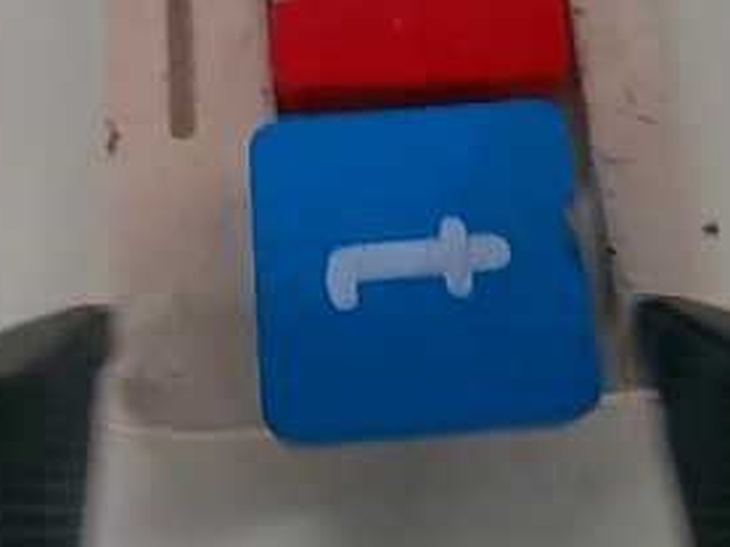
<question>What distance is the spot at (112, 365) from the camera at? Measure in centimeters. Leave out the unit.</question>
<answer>10.8</answer>
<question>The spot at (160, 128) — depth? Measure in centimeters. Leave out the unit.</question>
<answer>11.7</answer>
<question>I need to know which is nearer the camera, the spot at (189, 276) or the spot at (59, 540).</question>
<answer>spot at (59, 540)</answer>
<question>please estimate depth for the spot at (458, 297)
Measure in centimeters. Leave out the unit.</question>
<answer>9.8</answer>
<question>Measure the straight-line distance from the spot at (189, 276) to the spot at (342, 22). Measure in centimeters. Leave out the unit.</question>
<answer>3.2</answer>
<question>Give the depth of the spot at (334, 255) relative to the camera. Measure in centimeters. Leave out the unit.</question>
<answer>9.9</answer>
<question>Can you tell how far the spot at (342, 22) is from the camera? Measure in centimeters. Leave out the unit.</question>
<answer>10.9</answer>
